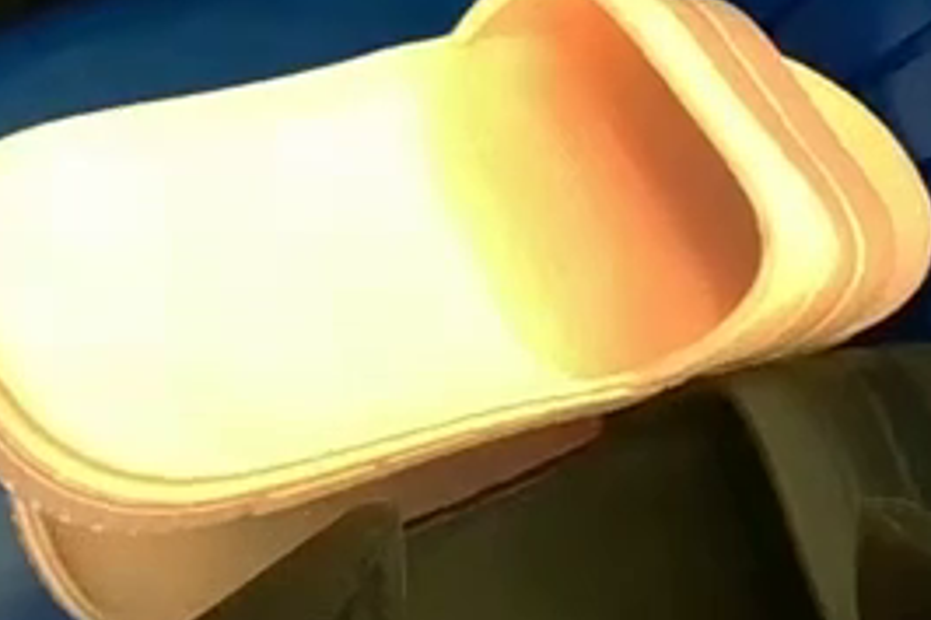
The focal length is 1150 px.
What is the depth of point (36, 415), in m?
0.174
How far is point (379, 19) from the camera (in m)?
0.361
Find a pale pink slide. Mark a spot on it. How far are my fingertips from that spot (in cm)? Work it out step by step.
Where the fingertips would meet: pixel (668, 554), depth ≈ 10.9 cm
Pale pink slide: pixel (418, 253), depth ≈ 22.8 cm
Forward = object depth - fingertip depth = 22.8 - 10.9 = 11.9 cm
Right of the fingertips ≈ -3.8 cm
Down from the fingertips ≈ -3.9 cm
Total distance = sqrt(forward^2 + right^2 + down^2) = sqrt(11.9^2 + (-3.8)^2 + (-3.9)^2) = 13.1 cm
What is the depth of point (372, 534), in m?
0.097
